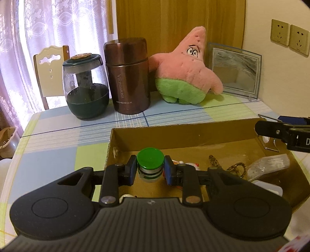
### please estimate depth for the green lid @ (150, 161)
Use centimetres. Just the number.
14.4

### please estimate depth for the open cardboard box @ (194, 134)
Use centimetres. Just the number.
26.6

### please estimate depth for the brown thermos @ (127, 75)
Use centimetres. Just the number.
32.9

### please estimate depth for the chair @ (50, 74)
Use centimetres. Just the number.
82.9

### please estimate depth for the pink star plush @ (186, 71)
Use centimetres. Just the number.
34.1

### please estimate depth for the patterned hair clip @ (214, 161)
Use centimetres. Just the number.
24.2

